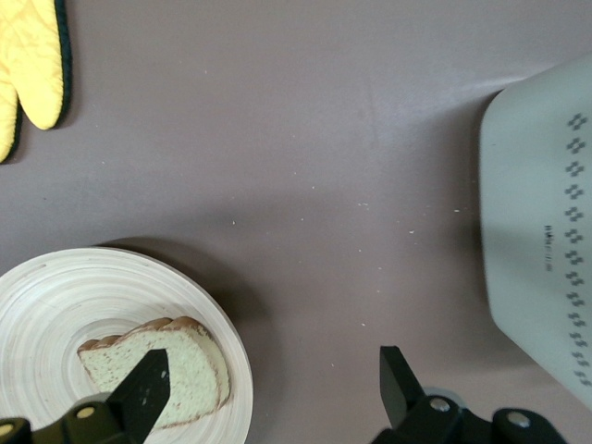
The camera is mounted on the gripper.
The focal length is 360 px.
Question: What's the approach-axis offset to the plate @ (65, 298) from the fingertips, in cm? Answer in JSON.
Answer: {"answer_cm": 20.2}

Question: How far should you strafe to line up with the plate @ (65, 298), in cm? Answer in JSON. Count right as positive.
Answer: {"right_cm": -22.8}

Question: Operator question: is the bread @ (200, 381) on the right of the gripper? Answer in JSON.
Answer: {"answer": false}

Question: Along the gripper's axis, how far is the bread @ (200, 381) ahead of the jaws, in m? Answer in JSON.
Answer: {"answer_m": 0.184}

